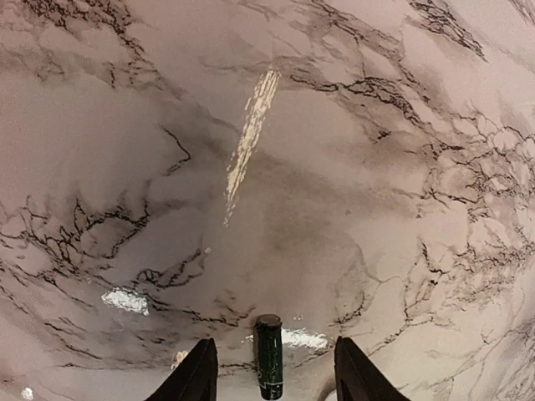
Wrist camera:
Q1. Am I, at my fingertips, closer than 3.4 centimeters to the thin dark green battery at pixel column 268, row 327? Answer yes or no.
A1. Yes

